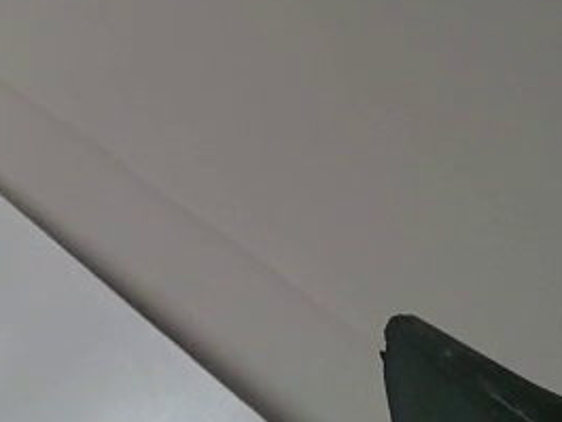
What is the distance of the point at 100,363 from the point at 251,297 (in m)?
0.143

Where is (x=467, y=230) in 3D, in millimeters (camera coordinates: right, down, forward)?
(55, 6, 262)

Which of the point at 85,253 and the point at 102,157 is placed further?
the point at 85,253

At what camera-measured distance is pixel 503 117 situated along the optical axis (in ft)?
0.724

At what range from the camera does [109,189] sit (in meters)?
0.427

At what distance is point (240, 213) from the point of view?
1.144ft

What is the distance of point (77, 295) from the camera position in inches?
20.43

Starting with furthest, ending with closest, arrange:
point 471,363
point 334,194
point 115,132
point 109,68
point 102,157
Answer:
1. point 102,157
2. point 115,132
3. point 109,68
4. point 334,194
5. point 471,363

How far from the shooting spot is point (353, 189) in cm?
28.7

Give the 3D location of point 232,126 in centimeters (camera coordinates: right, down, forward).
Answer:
(-1.8, -3.1, 30.6)

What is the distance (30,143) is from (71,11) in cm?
15.0

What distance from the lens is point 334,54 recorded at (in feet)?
0.803

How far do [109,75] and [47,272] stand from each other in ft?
0.744

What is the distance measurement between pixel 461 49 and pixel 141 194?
21.9cm

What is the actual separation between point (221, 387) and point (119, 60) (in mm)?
239

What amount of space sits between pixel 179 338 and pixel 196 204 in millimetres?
170

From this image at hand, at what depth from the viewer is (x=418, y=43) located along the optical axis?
0.221 metres

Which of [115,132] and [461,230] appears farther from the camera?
[115,132]

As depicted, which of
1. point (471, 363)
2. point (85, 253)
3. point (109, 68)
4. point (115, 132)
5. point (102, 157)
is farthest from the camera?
point (85, 253)

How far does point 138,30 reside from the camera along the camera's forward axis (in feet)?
0.985

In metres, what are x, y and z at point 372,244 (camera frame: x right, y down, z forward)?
(0.031, 0.012, 0.303)

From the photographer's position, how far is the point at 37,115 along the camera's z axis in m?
0.416

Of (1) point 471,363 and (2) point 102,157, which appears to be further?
(2) point 102,157
